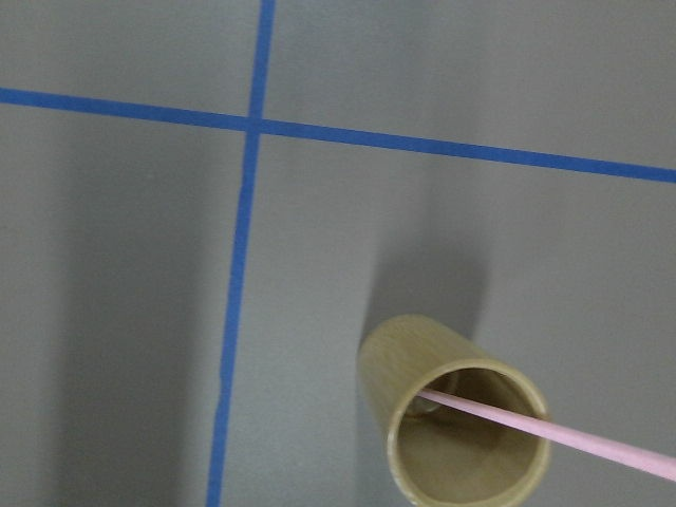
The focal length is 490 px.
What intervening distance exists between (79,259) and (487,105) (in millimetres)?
313

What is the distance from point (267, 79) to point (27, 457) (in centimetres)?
31.9

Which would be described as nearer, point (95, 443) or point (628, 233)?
point (95, 443)

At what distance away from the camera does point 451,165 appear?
1.180 feet

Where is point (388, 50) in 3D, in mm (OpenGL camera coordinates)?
(35, 145, -351)

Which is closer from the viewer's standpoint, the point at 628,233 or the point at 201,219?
the point at 201,219

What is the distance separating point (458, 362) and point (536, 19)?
0.886ft

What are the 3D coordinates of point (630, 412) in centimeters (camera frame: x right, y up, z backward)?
(22.8, -12.6, -38.2)

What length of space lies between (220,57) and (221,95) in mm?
26

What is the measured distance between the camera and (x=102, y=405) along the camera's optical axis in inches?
13.74

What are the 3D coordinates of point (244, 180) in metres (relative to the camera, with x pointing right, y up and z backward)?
(-0.068, 0.051, -0.348)

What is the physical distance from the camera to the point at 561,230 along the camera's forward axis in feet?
1.212

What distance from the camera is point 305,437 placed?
1.188ft

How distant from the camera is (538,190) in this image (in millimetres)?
366

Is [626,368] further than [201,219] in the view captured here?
Yes

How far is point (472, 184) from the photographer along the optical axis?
362 mm

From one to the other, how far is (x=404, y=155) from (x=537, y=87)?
0.112 metres

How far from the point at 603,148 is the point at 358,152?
0.611 ft

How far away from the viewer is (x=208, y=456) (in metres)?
0.357

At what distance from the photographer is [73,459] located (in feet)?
1.146

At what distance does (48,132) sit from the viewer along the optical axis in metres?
0.336
